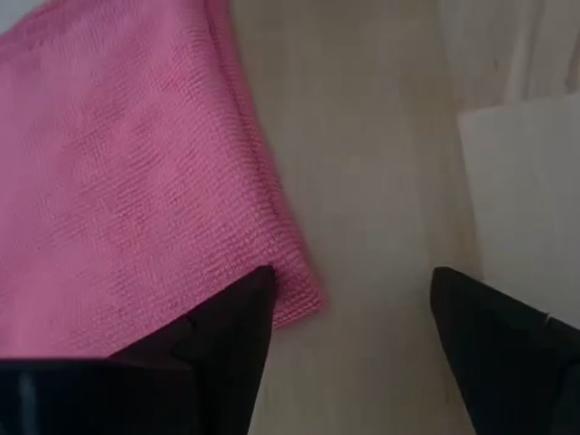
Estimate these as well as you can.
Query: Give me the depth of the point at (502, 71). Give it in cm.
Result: 10 centimetres
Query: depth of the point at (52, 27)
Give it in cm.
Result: 15 centimetres
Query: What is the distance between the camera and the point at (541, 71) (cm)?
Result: 10 centimetres
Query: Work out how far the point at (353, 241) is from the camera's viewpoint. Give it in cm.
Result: 11 centimetres
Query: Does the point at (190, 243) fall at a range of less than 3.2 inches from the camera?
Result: no
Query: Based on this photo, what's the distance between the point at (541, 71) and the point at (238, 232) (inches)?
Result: 4 inches
